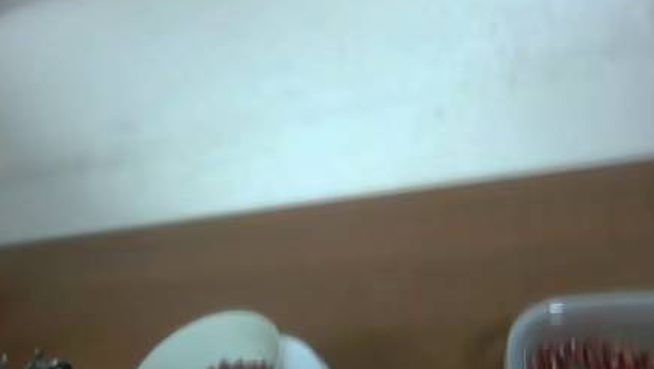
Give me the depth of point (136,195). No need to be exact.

79 cm

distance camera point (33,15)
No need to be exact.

68 cm

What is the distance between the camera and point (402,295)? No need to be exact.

48 cm

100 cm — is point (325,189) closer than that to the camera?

yes

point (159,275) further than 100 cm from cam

no

